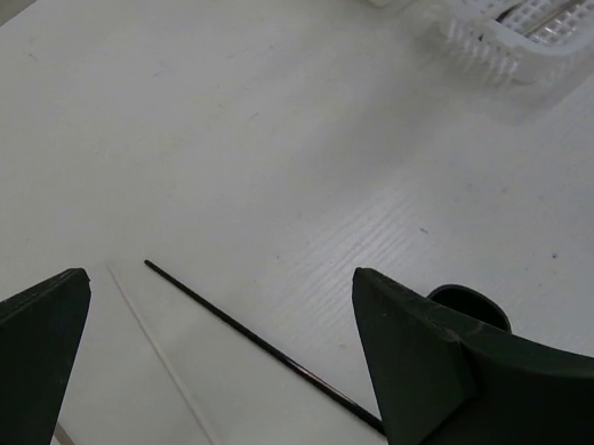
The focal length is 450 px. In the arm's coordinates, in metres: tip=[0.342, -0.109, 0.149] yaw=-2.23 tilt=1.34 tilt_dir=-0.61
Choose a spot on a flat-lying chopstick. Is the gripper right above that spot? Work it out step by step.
Flat-lying chopstick: pixel (254, 339)
Spot straight below the gripper: (272, 350)
Error right in the image ≈ -0.011 m
Error up in the image ≈ 0.007 m
Image right, in the arm's axes = (cos(yaw), sin(yaw)) = (cos(-2.23), sin(-2.23)) = (-0.612, -0.790)
Image up, in the arm's axes = (-sin(yaw), cos(yaw)) = (0.790, -0.612)
Move = error right × image right + error up × image up = -0.011 × (-0.612, -0.790) + 0.007 × (0.790, -0.612) = (0.012, 0.004) m
Goal = tip + move = (0.342, -0.109) + (0.012, 0.004) = (0.354, -0.105) m
Length of the move = √(0.012² + 0.004²) = 0.013 m
Lined up (within 0.02 m)? 0.013 < 0.02, so yes
